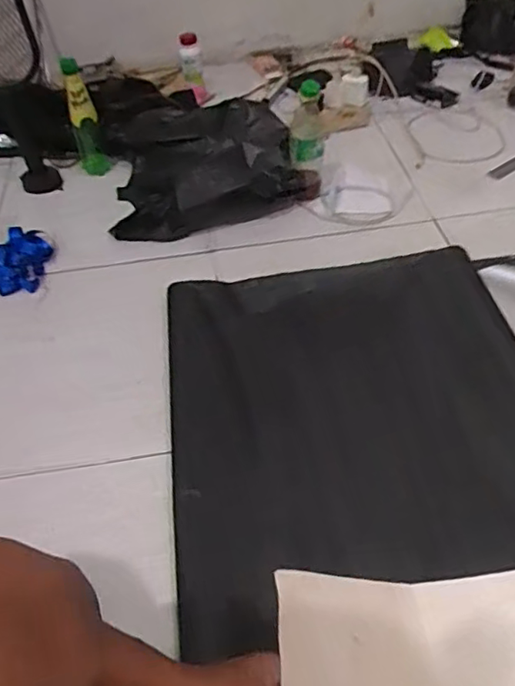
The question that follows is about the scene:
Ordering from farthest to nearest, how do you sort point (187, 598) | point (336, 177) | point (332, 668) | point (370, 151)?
1. point (370, 151)
2. point (336, 177)
3. point (187, 598)
4. point (332, 668)

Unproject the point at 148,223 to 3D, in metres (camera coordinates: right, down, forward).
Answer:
(-0.189, -0.208, 1.020)

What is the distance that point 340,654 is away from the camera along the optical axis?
0.519m

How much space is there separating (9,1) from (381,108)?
779 mm

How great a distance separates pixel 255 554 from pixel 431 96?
1131mm

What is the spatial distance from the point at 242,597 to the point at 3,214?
2.825 feet

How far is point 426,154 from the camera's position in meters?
1.168

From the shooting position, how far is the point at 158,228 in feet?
3.355

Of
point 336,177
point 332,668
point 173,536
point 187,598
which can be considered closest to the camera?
point 332,668

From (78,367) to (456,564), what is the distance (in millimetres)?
579

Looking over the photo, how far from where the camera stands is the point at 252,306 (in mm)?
891

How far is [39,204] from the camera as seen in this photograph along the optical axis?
110.6 cm

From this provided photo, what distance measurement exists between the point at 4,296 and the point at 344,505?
64.6 centimetres

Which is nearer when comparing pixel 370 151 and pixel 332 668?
pixel 332 668

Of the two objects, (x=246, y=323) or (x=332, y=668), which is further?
(x=246, y=323)

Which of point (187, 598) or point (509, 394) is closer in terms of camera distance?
point (187, 598)

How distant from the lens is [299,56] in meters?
1.509

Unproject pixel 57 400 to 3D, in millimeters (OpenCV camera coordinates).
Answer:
(-291, 83, 844)

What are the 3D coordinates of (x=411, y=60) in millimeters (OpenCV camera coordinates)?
(355, -653, 1375)

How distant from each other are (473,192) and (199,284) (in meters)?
0.577

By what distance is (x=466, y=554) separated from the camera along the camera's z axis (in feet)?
2.047

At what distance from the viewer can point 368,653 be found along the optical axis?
533mm

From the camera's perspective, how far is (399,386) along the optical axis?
854 mm
